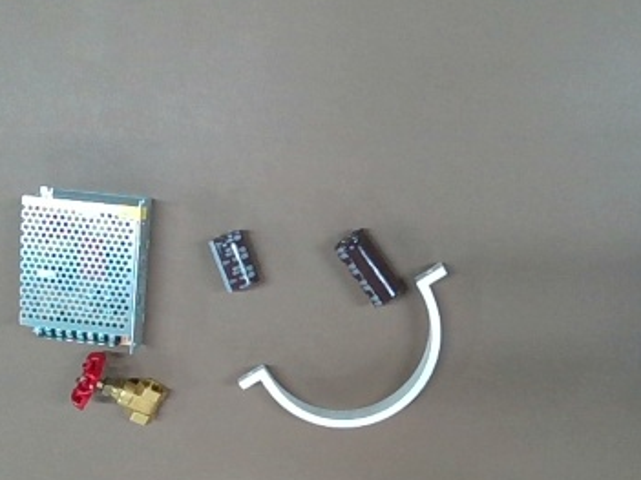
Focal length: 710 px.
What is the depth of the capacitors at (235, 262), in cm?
58.5
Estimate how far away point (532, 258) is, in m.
0.59
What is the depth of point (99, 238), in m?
0.58
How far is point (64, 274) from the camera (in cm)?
58.7
